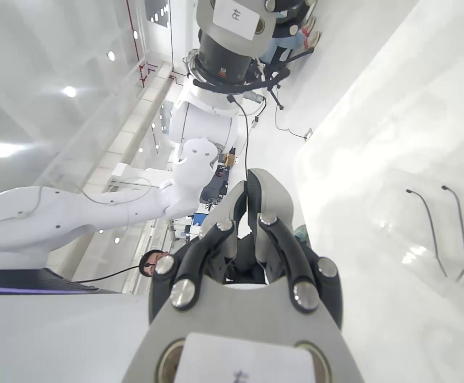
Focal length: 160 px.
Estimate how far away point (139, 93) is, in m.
4.742
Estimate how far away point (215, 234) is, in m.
0.080
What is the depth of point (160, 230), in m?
4.791
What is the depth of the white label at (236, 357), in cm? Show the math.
Actual size ≈ 3.4 cm
Edges: (181, 357), (311, 357)
Size in pixels = 311 - 181 = 130 px
Depth = focal length · actual size / size in pixels = 160 · 3.4 / 130 = 4.2 cm
